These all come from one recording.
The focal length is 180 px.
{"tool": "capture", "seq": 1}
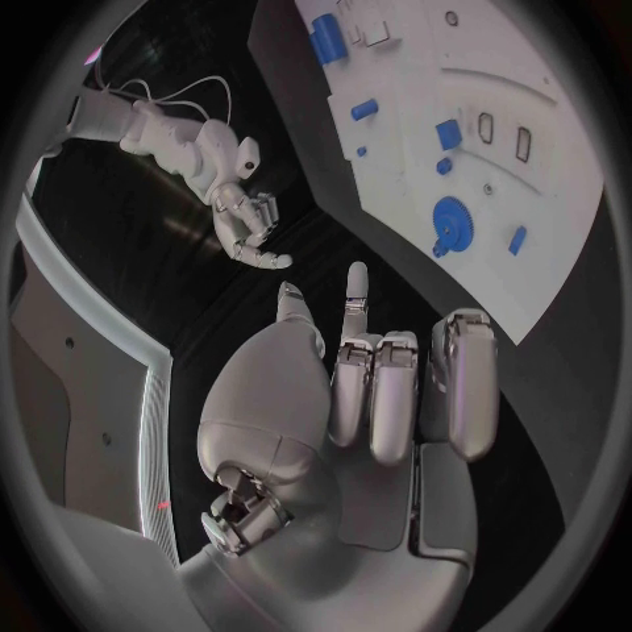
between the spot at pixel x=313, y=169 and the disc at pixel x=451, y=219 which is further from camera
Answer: The spot at pixel x=313, y=169
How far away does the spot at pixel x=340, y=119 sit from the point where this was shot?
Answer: Around 0.240 metres
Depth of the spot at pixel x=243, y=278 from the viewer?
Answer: Around 1.116 metres
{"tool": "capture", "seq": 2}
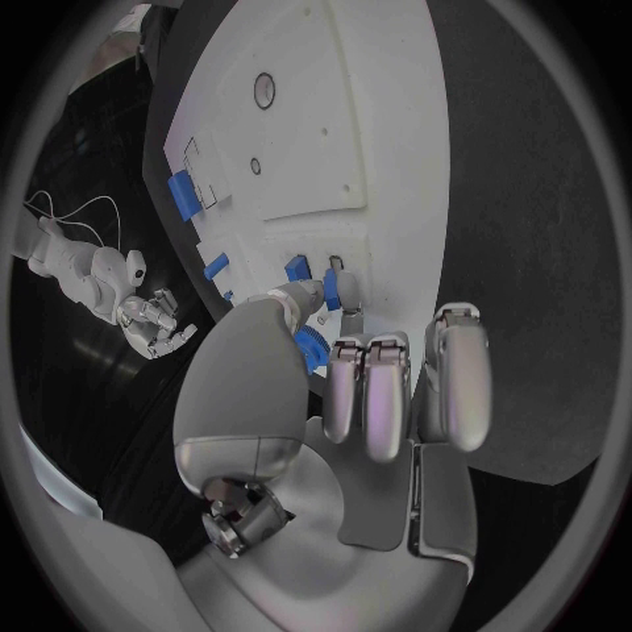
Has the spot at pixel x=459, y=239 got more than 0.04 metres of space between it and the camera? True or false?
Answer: True
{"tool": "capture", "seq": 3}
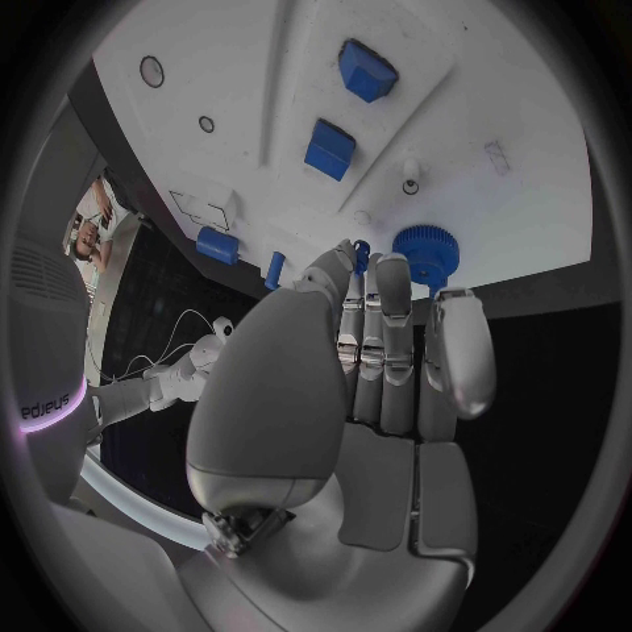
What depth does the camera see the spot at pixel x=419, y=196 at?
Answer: Around 0.099 metres
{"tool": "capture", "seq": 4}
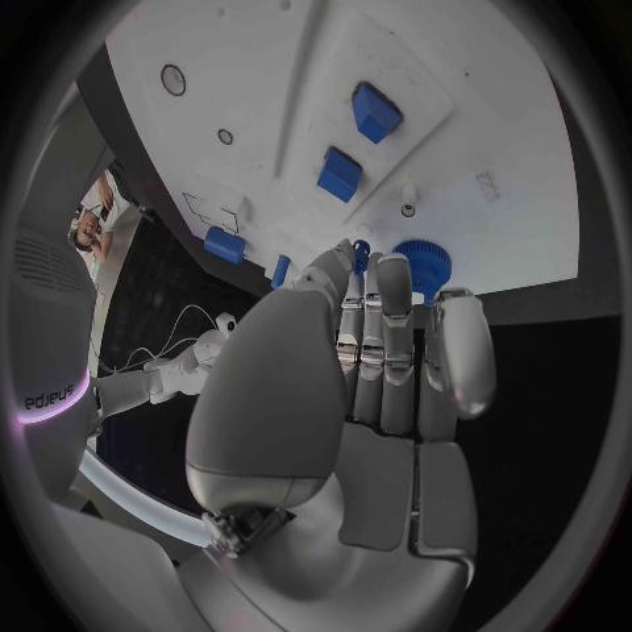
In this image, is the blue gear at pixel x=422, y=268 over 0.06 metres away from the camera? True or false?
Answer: True
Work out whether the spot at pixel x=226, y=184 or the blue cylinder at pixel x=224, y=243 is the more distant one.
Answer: The blue cylinder at pixel x=224, y=243
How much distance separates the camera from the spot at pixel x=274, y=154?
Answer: Around 0.100 metres
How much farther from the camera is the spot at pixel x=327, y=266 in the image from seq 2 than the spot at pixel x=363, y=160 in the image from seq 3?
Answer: 0.061 metres
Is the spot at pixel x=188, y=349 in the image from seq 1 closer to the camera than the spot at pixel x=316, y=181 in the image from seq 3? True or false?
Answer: False
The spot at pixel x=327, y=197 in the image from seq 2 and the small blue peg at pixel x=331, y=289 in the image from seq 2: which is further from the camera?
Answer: The small blue peg at pixel x=331, y=289 in the image from seq 2
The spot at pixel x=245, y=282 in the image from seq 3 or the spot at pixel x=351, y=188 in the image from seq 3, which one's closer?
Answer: The spot at pixel x=351, y=188 in the image from seq 3
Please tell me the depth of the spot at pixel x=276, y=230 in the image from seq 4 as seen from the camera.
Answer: Around 0.199 metres
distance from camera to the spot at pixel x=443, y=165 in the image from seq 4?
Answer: Around 0.073 metres
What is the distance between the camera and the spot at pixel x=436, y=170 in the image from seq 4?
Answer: Around 0.078 metres
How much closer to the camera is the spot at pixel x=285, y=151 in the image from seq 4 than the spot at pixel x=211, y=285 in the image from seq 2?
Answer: 0.322 metres
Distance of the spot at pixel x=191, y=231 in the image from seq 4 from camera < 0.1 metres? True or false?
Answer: False
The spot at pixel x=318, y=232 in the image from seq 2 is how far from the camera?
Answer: Around 0.135 metres
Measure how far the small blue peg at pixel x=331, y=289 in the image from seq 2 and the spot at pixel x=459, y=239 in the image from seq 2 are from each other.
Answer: Around 0.095 metres
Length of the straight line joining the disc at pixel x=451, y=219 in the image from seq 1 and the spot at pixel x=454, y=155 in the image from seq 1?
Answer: Around 0.062 metres
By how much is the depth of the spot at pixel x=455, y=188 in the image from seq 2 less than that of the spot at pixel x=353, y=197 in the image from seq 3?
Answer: 0.051 metres
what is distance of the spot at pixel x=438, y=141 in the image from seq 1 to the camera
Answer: Around 0.137 metres
